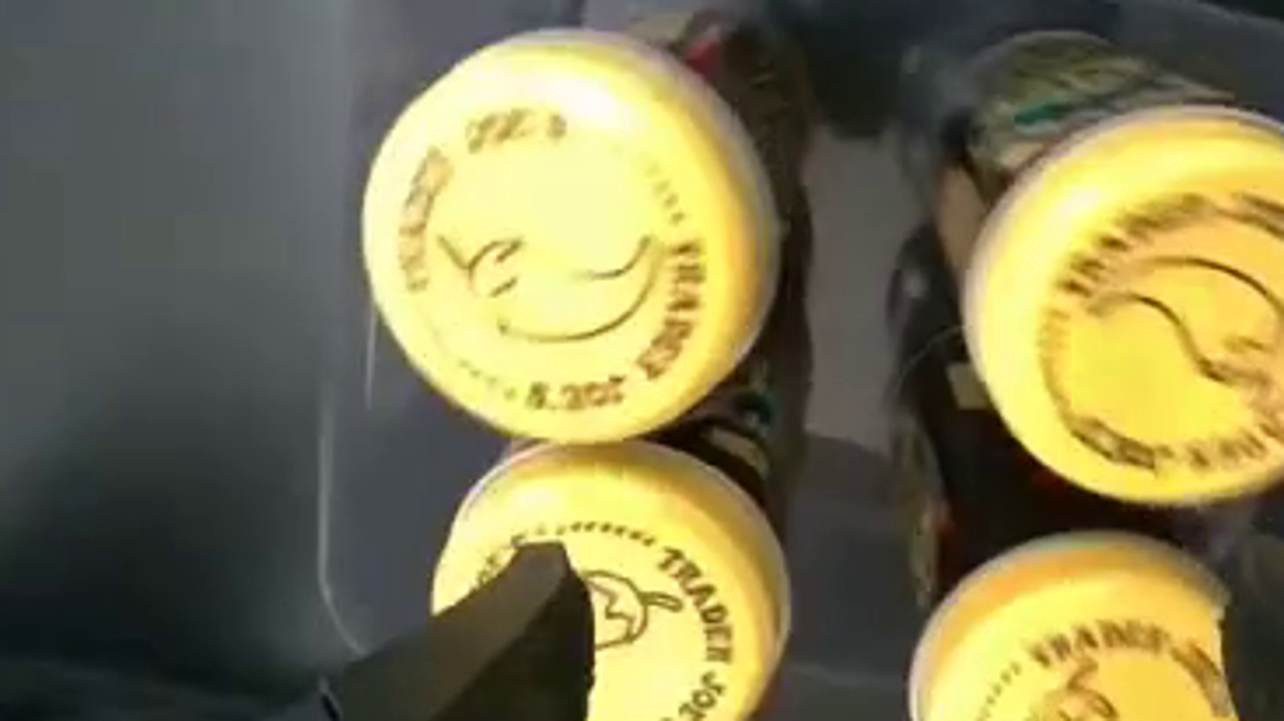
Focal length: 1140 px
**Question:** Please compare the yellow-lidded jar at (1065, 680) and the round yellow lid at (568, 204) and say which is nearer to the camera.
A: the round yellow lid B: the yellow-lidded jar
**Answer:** A: the round yellow lid

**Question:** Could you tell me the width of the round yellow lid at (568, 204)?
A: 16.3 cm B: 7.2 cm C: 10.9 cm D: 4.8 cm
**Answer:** D: 4.8 cm

